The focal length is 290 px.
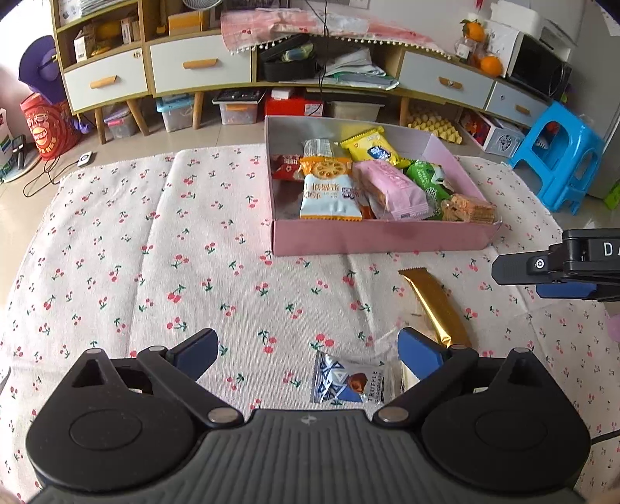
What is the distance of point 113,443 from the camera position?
42mm

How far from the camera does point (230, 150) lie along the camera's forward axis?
1.177 feet

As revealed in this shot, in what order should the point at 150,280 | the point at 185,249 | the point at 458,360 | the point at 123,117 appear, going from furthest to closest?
the point at 123,117 > the point at 185,249 > the point at 150,280 > the point at 458,360

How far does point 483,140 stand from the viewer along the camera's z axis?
1146 millimetres

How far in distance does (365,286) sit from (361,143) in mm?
208

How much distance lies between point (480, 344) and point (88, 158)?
1.318 meters

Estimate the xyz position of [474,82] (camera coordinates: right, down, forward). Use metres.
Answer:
(0.708, -0.767, 0.890)

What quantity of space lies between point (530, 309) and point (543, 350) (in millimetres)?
52

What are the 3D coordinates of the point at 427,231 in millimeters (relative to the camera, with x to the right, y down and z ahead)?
(115, -31, 258)

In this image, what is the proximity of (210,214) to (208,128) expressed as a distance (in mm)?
927

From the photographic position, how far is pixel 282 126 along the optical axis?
1.138 feet

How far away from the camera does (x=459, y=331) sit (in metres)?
0.214

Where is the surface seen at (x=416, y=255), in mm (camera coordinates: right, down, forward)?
(113, -8, 283)

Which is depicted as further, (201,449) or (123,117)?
(123,117)

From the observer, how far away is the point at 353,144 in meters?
0.360

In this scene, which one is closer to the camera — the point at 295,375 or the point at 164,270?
the point at 295,375

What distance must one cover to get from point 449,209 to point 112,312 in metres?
0.342

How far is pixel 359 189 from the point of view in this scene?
11.56 inches

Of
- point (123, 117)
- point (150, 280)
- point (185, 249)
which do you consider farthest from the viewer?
point (123, 117)

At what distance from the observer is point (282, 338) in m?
0.215

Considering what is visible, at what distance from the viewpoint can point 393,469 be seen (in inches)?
1.68

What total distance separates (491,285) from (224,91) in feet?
3.489

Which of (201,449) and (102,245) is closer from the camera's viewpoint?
(201,449)
